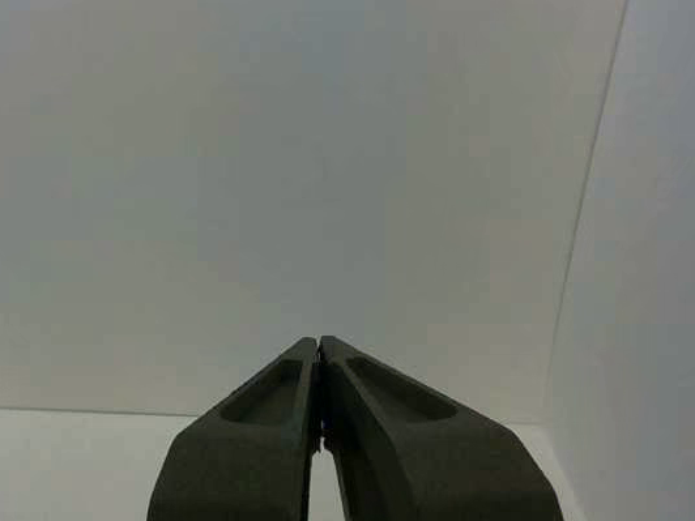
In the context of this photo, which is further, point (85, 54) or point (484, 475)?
point (85, 54)

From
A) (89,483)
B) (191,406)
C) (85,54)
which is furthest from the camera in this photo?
(191,406)

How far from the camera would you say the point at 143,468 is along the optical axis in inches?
22.23

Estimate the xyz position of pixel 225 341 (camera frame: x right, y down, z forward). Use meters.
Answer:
(-0.138, 0.091, 0.614)

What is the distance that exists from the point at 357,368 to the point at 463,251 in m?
0.511

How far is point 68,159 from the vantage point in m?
0.517

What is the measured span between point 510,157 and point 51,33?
1.486ft

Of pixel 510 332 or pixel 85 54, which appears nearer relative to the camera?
pixel 85 54

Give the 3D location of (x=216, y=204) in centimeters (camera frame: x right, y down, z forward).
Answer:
(-13.4, -5.7, 55.4)

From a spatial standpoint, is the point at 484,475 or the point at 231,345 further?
the point at 231,345

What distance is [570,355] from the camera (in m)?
0.635

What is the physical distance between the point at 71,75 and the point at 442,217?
390 millimetres

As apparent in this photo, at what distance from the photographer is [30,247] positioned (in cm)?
54.4

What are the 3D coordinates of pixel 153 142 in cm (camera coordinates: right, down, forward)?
(-18.9, -11.5, 52.2)

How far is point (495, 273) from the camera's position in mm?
625

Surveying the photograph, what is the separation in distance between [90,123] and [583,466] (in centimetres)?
61.3

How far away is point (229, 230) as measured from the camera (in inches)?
22.31

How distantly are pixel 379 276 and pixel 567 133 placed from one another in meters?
0.234

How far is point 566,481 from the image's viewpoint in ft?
2.096

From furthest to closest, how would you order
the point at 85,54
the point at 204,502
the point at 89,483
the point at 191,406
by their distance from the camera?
the point at 191,406 > the point at 89,483 > the point at 85,54 > the point at 204,502

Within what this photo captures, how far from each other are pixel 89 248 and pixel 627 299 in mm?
529

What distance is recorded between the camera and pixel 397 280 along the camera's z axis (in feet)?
2.014

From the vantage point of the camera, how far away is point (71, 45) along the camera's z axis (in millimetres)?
480
